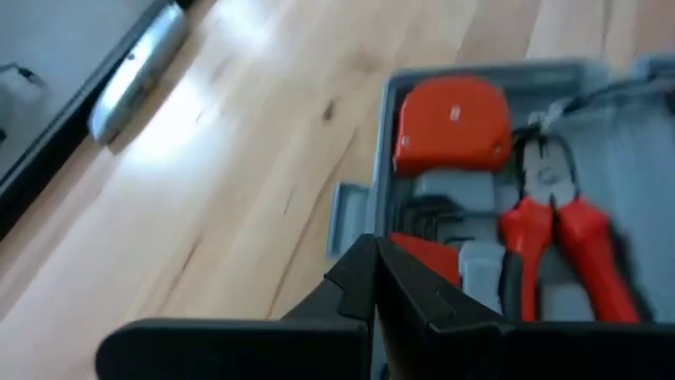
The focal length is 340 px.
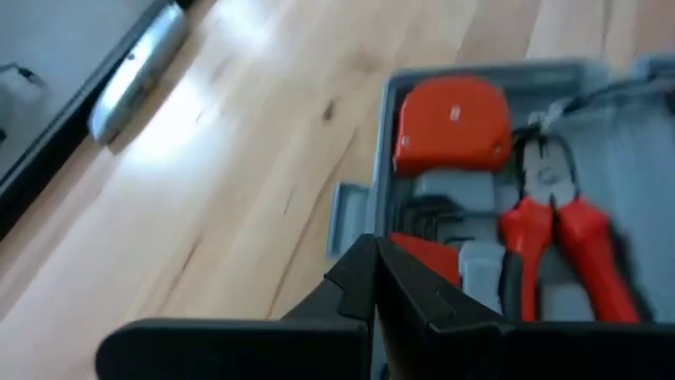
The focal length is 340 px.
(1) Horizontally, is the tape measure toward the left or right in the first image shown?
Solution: right
